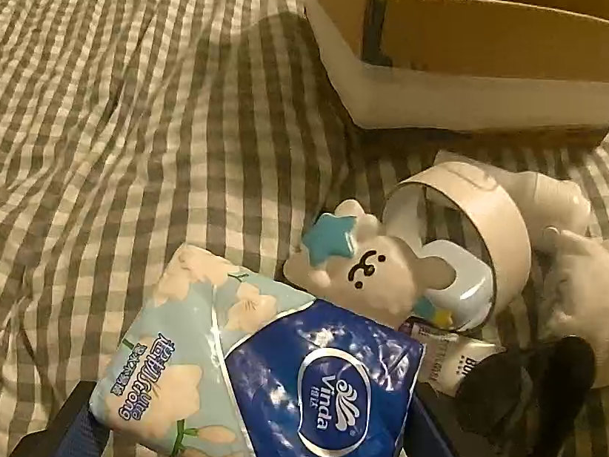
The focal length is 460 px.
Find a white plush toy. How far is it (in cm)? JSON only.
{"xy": [350, 265], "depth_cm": 19.7}
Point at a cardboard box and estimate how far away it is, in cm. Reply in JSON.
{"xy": [445, 20], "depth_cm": 17.9}
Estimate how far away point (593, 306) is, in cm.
16.7
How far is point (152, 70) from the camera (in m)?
0.331
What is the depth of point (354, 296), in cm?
19.4
